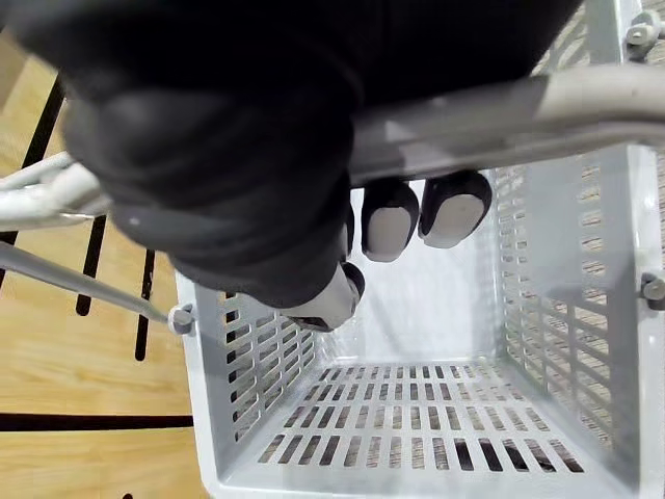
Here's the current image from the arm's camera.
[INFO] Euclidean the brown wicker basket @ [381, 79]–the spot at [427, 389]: not in this picture
